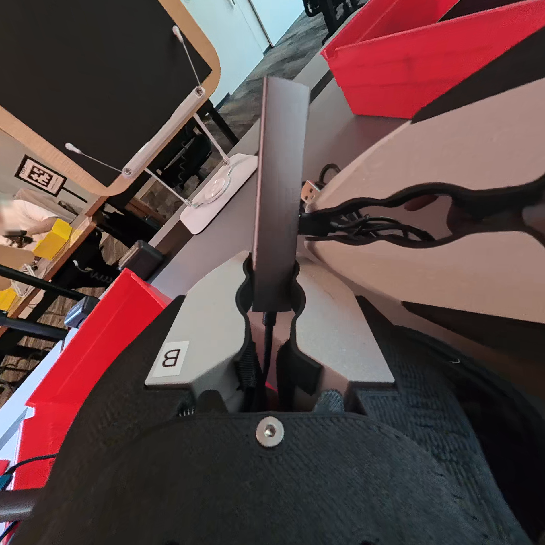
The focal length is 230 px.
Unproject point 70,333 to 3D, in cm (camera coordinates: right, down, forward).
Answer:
(-55.1, 16.7, 63.1)

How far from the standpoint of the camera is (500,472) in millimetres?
120

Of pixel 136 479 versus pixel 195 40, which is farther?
pixel 195 40

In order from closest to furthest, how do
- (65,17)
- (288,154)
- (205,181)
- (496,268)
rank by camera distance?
1. (496,268)
2. (288,154)
3. (65,17)
4. (205,181)

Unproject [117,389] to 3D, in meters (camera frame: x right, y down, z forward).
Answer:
(-0.041, 0.031, 0.061)

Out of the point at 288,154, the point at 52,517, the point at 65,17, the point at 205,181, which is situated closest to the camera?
the point at 52,517

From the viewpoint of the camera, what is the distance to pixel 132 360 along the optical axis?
0.069 metres

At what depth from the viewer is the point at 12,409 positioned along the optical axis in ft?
1.940

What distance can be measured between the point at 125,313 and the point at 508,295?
1.350 ft

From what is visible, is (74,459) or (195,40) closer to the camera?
(74,459)

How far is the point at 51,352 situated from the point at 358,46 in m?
0.932

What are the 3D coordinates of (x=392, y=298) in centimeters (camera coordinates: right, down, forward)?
(4.8, 1.0, 9.2)

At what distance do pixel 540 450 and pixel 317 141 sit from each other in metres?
0.445

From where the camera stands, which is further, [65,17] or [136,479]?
[65,17]

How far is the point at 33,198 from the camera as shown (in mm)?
2071

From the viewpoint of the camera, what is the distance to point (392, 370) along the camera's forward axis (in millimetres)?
65

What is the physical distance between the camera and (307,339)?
0.246 feet

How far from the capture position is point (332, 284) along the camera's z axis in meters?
0.100

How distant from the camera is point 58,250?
5.172 ft

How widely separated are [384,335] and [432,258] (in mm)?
32

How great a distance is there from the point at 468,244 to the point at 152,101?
1.677ft

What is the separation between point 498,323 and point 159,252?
1.893 feet

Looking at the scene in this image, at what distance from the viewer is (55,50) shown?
1.137ft
